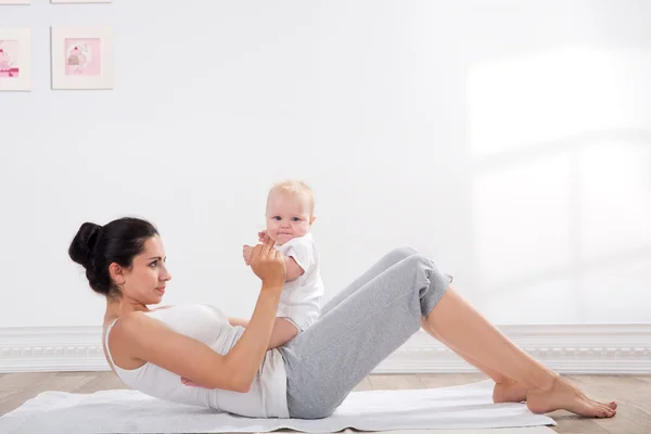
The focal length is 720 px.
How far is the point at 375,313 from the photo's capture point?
211cm

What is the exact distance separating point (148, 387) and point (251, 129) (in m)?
2.10

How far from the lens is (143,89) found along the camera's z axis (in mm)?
4043

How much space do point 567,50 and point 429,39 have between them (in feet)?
2.50

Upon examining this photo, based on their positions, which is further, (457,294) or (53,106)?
(53,106)

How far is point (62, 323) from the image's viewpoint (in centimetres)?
398

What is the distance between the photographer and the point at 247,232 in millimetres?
3967

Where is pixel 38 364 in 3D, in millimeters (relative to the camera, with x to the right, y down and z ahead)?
(-1576, 807, 3979)

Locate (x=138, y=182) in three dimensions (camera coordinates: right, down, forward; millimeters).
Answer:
(-1037, -189, 4016)

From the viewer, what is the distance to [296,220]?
2400mm

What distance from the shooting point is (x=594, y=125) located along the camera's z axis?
3957 millimetres

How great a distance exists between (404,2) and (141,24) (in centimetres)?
146

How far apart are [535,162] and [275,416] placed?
7.67ft

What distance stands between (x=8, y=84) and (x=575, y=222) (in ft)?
10.6

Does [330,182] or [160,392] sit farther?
[330,182]

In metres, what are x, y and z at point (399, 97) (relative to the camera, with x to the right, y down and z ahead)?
(0.41, -0.66, 4.00)

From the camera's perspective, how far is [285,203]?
2391 mm

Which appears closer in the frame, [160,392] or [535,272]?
[160,392]

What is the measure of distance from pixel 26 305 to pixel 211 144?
135 cm

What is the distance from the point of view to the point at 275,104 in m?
4.00

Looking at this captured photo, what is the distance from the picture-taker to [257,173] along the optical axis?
3982mm
